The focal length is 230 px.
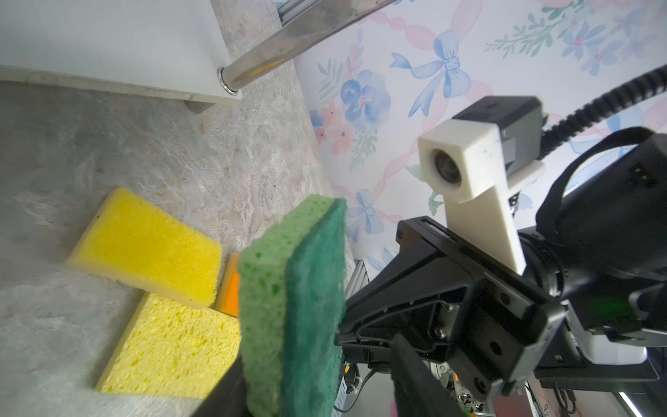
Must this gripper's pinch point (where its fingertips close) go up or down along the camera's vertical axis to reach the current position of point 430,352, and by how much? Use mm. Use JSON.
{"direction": "down", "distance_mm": 30}

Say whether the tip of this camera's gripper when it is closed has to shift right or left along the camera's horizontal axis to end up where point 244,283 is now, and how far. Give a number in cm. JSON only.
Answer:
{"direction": "left", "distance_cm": 2.0}

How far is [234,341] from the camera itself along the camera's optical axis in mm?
278

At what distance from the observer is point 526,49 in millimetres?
515

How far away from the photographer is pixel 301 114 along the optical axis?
599 mm

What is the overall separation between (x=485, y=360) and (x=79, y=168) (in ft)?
1.088

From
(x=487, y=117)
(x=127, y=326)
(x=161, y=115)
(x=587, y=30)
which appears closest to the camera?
(x=487, y=117)

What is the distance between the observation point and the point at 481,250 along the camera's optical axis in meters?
0.148

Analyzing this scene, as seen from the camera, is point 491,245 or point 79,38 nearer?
point 491,245

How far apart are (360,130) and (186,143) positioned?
50.7 centimetres

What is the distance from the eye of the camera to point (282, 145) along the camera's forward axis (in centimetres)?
49.3

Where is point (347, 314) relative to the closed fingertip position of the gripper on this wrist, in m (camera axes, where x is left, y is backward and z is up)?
(-0.012, -0.039, -0.002)

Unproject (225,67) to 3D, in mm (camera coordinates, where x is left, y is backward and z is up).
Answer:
(126, -286, 168)

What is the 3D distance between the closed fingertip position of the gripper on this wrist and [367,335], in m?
0.053

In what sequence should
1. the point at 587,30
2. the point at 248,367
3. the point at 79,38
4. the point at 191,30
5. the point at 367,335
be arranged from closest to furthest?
the point at 248,367, the point at 367,335, the point at 79,38, the point at 191,30, the point at 587,30

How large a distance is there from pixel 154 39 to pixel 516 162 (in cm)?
29.5

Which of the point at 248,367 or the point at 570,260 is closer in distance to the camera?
the point at 248,367

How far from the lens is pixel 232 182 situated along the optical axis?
347 mm

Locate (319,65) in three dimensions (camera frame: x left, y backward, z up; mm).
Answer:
(24, -683, 406)

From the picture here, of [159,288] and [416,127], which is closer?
[159,288]

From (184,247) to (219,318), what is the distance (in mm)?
87

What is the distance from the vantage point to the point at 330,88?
689mm

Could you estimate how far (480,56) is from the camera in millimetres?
547

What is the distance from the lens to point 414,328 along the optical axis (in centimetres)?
15.4

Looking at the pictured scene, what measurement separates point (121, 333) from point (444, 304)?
0.259 m

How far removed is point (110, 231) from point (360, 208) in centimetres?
63.8

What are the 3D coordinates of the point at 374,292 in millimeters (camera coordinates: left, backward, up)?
(-28, -138, -43)
